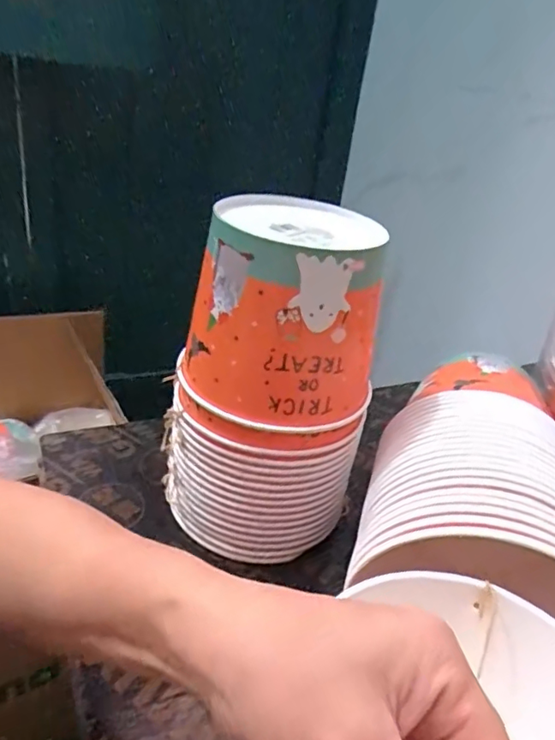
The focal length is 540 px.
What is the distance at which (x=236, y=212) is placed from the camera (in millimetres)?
440

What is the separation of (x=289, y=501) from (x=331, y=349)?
0.457 ft

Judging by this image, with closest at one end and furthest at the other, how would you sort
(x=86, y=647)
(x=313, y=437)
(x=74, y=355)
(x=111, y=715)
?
(x=86, y=647) < (x=111, y=715) < (x=313, y=437) < (x=74, y=355)

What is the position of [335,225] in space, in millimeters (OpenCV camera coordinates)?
(47, -117, 442)

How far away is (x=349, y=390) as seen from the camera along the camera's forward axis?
41.8cm

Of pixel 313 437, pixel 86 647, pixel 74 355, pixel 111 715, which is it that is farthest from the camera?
pixel 74 355

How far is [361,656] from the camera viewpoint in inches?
6.93

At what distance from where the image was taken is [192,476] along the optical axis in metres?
0.46

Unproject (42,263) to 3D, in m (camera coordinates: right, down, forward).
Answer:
(-0.361, -0.164, 0.836)

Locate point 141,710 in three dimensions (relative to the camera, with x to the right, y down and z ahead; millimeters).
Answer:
(-88, 220, 353)

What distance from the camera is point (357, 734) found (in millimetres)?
164

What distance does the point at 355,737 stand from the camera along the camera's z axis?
164 millimetres

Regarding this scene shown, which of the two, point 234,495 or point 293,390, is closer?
point 293,390

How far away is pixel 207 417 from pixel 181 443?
0.157ft

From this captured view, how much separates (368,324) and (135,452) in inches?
12.34

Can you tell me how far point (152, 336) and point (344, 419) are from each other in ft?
2.88

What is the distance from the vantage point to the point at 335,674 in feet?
0.57

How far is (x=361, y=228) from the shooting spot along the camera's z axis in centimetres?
43.3

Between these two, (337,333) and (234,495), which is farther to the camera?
(234,495)

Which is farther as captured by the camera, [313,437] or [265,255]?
[313,437]

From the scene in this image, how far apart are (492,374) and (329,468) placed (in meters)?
0.19

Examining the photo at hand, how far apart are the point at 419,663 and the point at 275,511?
0.908 feet

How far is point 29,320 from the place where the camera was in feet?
3.62
